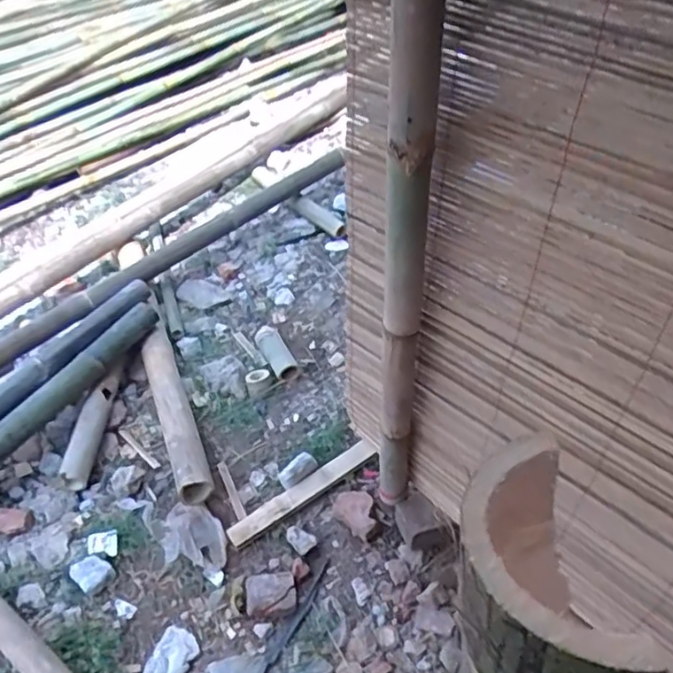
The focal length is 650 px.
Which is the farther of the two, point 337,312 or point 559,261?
point 337,312

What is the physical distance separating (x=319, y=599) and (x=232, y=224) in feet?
4.645

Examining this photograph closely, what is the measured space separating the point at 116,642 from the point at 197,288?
1.146 metres

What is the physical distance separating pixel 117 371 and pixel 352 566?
0.900 meters

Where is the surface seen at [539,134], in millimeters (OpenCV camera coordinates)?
(264, -263, 843)

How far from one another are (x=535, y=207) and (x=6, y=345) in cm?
165.9

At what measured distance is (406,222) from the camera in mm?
1009

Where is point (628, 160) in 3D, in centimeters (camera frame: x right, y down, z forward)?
(35.0, -21.1, 77.8)

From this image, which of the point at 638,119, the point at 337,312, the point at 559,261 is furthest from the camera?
the point at 337,312

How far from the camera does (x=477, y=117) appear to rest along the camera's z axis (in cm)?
88.8

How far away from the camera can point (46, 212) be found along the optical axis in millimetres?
2655

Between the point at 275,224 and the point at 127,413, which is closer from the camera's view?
the point at 127,413

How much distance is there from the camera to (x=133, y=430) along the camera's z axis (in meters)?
1.821

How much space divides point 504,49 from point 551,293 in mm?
356

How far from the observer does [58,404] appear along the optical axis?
1.783 m

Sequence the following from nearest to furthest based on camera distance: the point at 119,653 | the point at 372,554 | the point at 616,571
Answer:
1. the point at 616,571
2. the point at 119,653
3. the point at 372,554

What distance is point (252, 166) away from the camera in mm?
2675

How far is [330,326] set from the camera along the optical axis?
205.4 centimetres

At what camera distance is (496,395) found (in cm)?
115.2

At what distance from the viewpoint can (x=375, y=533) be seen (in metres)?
1.530

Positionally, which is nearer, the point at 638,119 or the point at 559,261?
the point at 638,119

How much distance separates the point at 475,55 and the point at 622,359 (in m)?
0.473

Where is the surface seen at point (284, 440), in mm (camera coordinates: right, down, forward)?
(-139, 279, 1739)
